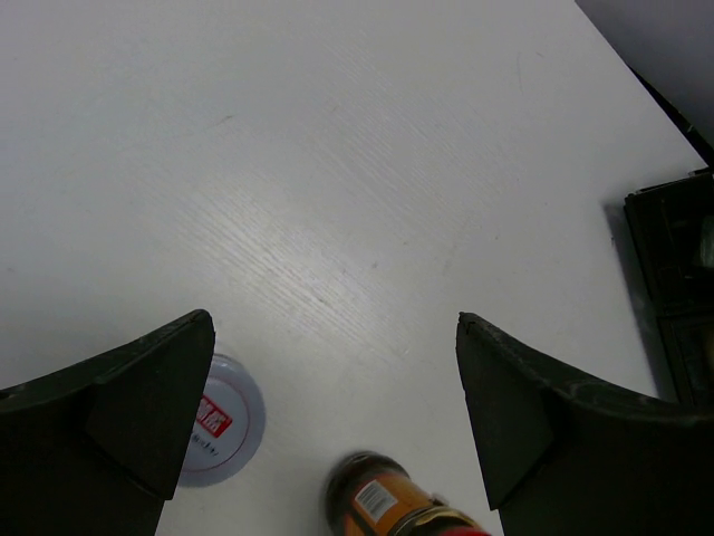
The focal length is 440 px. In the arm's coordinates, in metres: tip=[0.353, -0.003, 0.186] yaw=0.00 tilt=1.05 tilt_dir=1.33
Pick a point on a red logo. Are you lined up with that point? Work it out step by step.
Red logo: at (212, 418)
Going straight down, the gripper lands at: (248, 323)
Error right in the picture ≈ -0.030 m
Error up in the picture ≈ -0.045 m
Picture right, in the arm's axes = (cos(yaw), sin(yaw)) = (cos(0.00), sin(0.00)) = (1.000, 0.000)
Picture up, in the arm's axes = (-sin(yaw), cos(yaw)) = (0.000, 1.000)
Move = error right × picture right + error up × picture up = -0.030 × (1.000, 0.000) + (-0.045) × (0.000, 1.000) = (-0.030, -0.045) m
Target = tip + move = (0.353, -0.003) + (-0.030, -0.045) = (0.323, -0.048) m
Distance to move = √((-0.030)² + (-0.045)²) = 0.054 m
Lined up (within 0.02 m)? 0.054 ≥ 0.02, so no
